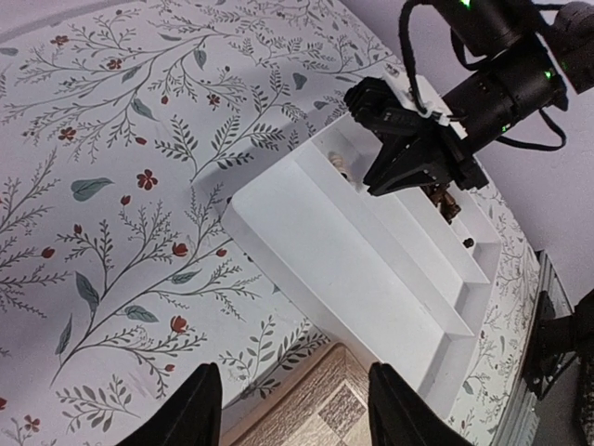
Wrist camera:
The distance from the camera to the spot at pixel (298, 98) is 0.334 meters.
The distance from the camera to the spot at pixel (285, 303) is 0.238 meters.
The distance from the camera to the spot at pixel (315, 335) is 0.238 meters.
